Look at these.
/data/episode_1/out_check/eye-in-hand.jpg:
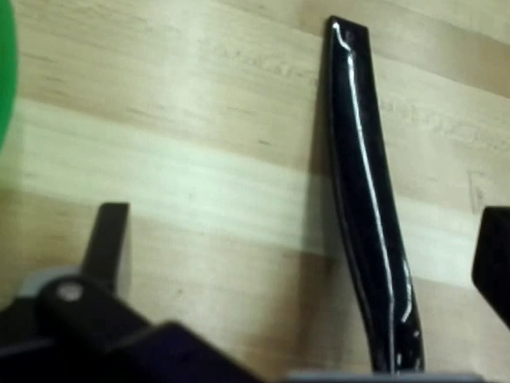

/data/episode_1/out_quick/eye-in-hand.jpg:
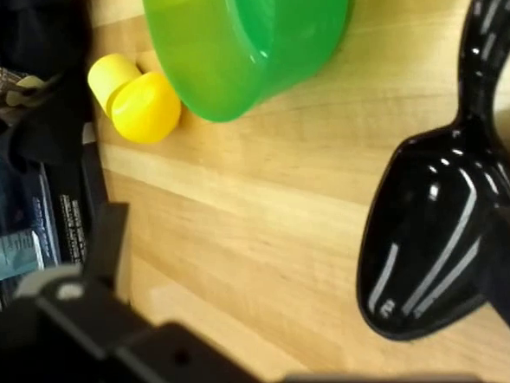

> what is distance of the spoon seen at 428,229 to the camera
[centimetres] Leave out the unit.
22.8
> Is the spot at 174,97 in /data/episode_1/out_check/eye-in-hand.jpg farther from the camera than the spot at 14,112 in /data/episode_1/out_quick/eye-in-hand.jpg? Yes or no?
no
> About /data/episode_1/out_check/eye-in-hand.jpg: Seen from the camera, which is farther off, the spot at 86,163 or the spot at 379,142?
spot at 379,142
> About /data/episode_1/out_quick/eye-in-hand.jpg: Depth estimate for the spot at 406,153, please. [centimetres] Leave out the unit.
23.1
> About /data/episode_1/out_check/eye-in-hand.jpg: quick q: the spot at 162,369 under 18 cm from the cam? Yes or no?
yes
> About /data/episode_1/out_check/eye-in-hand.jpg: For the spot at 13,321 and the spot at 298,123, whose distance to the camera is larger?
spot at 298,123
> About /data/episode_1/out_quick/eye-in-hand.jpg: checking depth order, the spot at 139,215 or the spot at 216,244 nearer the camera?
spot at 216,244
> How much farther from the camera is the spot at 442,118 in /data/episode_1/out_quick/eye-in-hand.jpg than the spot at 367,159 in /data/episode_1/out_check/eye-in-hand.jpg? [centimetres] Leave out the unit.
4.0
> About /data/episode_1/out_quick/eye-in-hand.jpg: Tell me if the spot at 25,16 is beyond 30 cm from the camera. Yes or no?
yes
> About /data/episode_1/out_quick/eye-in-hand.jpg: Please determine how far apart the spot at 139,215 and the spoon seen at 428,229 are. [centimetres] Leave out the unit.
37.1
